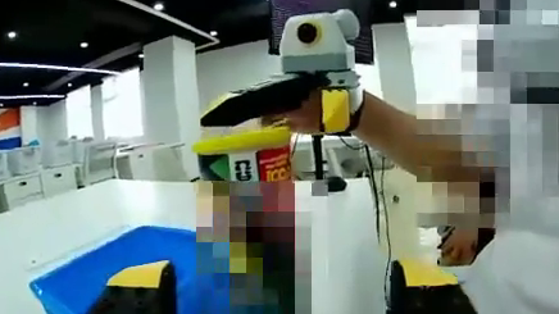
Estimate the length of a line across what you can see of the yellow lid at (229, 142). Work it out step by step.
Actual size ~ 6.3 cm
Edge pixels: (192, 148), (290, 134)
Apparent size = sqrt((290 - 192)**2 + (148 - 134)**2) = 99 px
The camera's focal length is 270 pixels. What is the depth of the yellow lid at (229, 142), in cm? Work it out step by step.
Depth = focal length * actual size / apparent size = 270 * 6.3 / 99 = 17.2 cm
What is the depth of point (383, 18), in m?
4.414
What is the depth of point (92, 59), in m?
4.478
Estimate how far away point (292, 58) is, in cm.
29.0
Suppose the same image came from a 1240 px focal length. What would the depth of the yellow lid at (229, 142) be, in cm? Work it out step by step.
Depth = focal length * actual size / apparent size = 1240 * 6.3 / 99 = 78.9 cm
